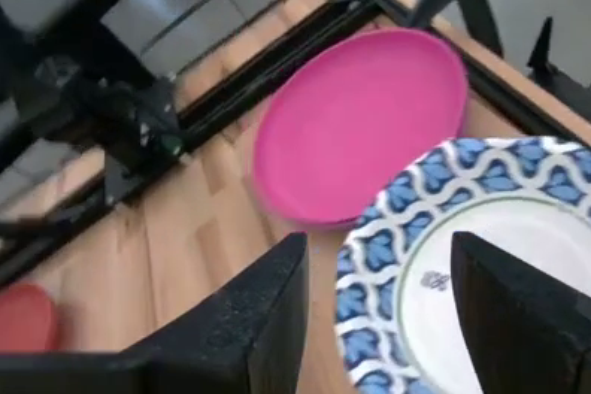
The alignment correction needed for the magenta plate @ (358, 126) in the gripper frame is 4 millimetres to the right and 57 millimetres down.
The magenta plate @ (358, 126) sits 315 millimetres from the gripper's fingertips.
